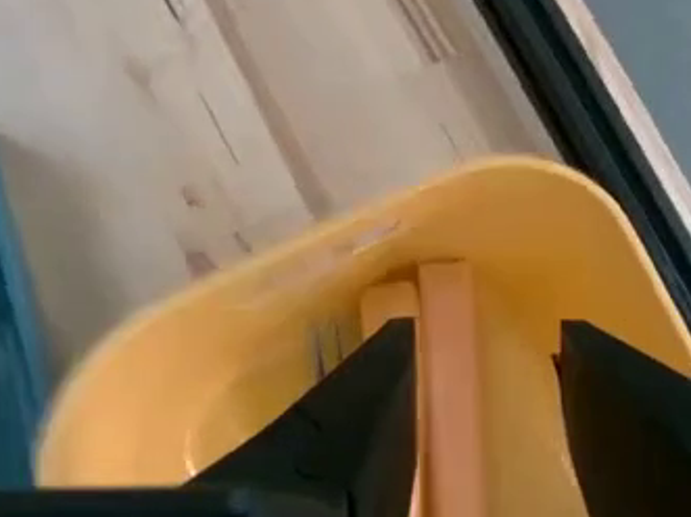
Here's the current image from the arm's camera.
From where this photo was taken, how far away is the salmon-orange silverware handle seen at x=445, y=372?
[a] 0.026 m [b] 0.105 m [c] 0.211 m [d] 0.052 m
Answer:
[c]
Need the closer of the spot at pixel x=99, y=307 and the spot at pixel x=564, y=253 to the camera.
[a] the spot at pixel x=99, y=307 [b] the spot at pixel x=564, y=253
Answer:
[b]
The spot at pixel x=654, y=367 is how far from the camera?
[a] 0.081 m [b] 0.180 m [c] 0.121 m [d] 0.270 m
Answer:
[a]
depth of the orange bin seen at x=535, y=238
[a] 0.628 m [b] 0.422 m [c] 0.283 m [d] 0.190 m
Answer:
[d]
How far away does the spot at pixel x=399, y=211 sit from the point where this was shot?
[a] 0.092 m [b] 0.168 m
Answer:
[b]
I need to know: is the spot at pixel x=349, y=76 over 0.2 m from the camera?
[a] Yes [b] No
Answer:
[a]
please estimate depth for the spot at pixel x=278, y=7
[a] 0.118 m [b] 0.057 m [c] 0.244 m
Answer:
[c]
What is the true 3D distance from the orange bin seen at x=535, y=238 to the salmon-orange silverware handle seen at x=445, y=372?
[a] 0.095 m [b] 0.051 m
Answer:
[b]
